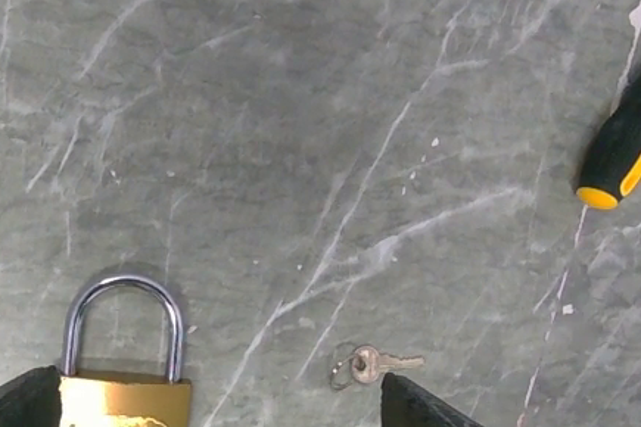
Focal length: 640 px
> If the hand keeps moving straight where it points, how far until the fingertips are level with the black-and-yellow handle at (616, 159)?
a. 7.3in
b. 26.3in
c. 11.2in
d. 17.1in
a
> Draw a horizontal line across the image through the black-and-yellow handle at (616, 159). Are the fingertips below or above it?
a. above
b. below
b
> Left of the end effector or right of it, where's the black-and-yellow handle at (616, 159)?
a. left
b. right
b
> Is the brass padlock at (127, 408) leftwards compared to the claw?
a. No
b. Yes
b
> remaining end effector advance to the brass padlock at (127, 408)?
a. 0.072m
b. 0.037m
a
